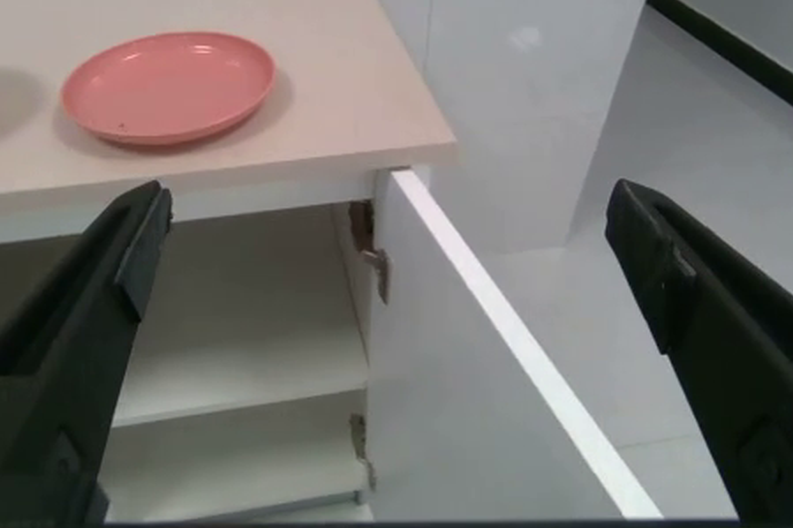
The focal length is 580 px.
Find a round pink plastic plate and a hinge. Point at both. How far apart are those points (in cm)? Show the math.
Round pink plastic plate: at (170, 87), depth ≈ 49.8 cm
Hinge: at (375, 256), depth ≈ 51.5 cm
Gap in the image plane ≈ 23.1 cm
Depth gap = 51.5 - 49.8 = 1.7 cm
Straight-line distance = sqrt(gap in the image plane^2 + depth gap^2) = sqrt(23.1^2 + 1.7^2) = 23.2 cm
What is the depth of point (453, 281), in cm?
37.8
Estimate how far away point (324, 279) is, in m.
0.793
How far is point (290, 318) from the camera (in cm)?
75.0
